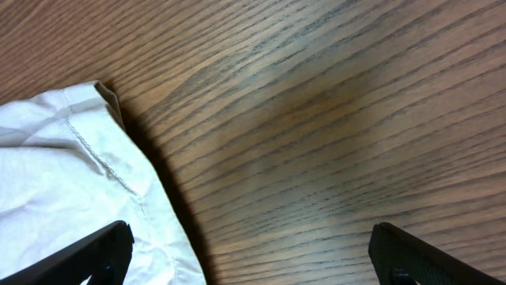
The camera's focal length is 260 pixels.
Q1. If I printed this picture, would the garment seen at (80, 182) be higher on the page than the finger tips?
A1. yes

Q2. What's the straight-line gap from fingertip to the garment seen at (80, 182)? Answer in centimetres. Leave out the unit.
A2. 16.2

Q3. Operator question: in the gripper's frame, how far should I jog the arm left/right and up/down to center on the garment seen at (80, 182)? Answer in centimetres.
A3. left by 13.0, down by 3.7

